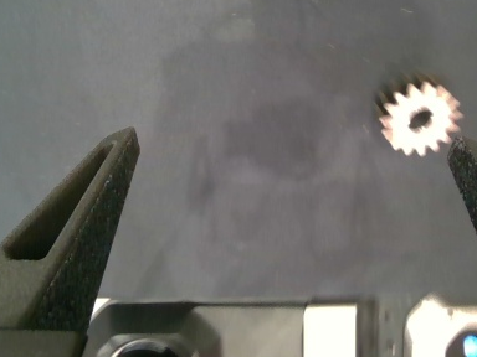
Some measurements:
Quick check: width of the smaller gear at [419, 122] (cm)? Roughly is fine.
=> Approx. 4 centimeters.
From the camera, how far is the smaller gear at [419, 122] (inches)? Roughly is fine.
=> Approx. 9 inches.
